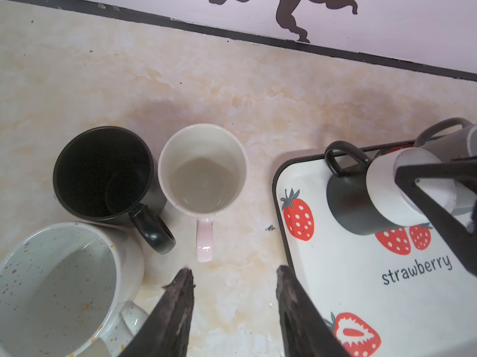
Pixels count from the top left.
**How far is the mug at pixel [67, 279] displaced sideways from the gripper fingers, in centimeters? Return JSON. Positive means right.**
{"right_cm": -17.3}

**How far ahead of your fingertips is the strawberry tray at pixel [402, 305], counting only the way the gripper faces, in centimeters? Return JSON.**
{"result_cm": 10.1}

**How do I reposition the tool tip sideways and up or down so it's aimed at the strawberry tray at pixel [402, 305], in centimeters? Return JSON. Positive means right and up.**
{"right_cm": 21.3, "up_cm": -18.8}

